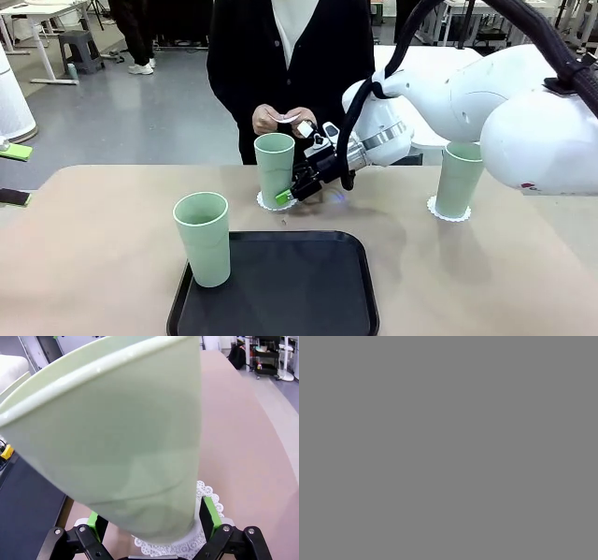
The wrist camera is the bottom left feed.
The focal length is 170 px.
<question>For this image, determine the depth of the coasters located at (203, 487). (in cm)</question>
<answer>About 17.6 cm.</answer>
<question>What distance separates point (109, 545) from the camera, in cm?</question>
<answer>About 15.6 cm.</answer>
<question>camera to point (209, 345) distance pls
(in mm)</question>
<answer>About 2937 mm.</answer>
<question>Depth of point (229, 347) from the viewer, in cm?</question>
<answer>About 298.4 cm.</answer>
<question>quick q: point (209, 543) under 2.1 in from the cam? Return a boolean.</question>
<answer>False</answer>
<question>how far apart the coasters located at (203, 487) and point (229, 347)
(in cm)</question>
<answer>About 408.3 cm.</answer>
